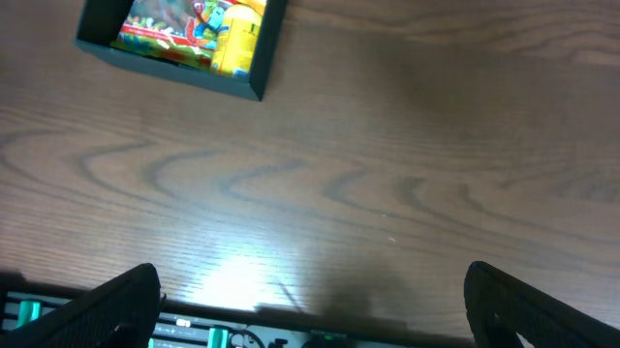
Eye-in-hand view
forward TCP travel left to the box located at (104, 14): 349 millimetres
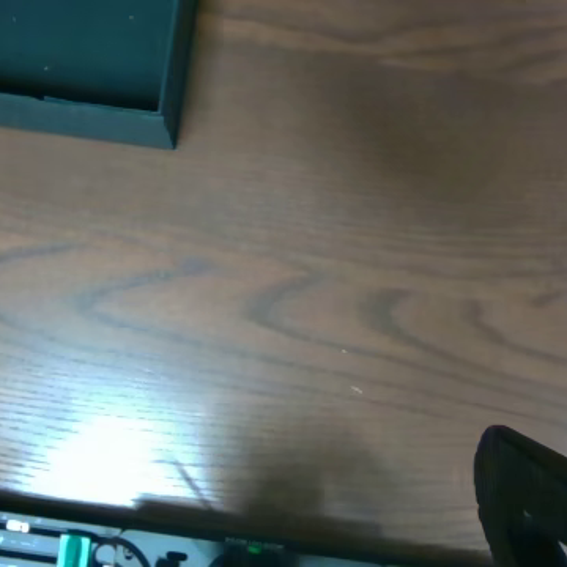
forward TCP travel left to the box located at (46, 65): 375 millimetres
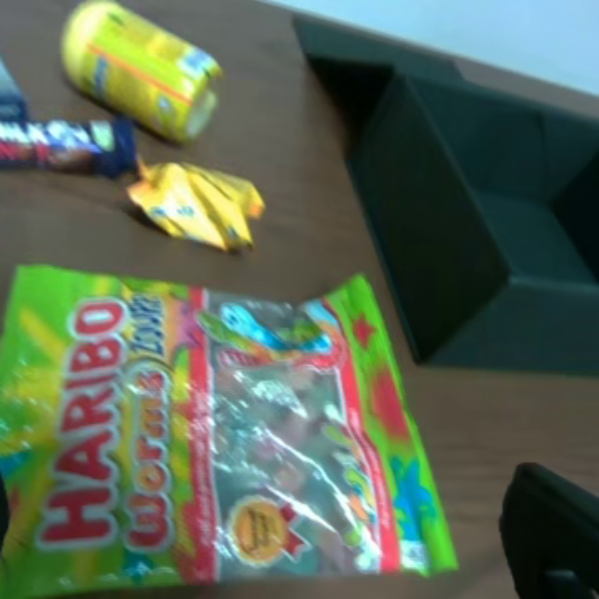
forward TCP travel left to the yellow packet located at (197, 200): 216 millimetres
